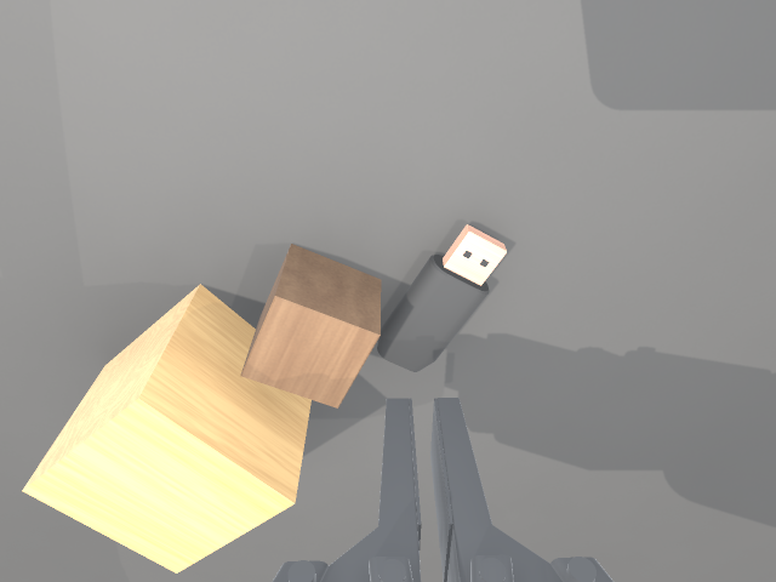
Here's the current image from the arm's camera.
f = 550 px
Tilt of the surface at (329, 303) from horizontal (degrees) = 90
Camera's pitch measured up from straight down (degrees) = 32
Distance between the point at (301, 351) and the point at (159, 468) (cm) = 4
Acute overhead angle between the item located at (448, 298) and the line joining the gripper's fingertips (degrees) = 61
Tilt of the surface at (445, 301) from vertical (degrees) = 90
